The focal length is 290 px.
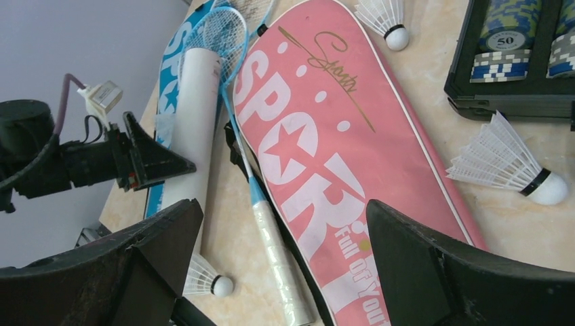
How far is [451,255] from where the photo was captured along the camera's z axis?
0.078 metres

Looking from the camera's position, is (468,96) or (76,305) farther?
(468,96)

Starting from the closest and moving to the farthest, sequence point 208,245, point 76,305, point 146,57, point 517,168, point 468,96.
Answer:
point 76,305 < point 517,168 < point 468,96 < point 208,245 < point 146,57

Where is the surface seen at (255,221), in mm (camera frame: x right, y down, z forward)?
(-47, 81, 423)

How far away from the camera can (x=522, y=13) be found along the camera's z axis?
0.771 feet

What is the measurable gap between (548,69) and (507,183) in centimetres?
9.0

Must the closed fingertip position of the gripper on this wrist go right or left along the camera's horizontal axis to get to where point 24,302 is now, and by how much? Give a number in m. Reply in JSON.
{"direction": "left", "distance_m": 0.042}

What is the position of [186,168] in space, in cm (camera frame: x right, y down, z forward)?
(-15.2, 0.6, 44.0)

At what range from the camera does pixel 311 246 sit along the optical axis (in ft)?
1.081

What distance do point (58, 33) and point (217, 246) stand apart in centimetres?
65.0

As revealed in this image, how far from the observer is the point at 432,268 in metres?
0.082

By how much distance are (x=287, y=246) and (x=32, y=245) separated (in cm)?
71.5

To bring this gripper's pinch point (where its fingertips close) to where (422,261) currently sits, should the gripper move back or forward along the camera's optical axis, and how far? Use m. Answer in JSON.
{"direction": "back", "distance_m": 0.061}

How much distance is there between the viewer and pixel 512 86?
23.1cm

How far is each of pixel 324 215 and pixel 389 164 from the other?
9.1 cm

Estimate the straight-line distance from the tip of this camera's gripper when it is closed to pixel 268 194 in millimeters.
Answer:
269

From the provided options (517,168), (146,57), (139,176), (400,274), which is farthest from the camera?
(146,57)

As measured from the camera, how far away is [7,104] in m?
0.339

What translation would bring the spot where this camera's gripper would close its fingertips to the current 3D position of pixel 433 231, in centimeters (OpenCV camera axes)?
(5.5, 0.3, -4.8)

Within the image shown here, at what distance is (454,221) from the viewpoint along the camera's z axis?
0.256m

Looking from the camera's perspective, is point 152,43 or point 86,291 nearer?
point 86,291

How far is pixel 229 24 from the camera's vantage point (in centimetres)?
61.8

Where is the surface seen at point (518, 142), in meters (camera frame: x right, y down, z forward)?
(0.183, -0.018, 0.230)

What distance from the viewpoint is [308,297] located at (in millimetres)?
336

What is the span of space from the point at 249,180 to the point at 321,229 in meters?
0.162

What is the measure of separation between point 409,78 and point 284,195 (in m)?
0.209

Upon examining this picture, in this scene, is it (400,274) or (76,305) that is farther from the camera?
(400,274)
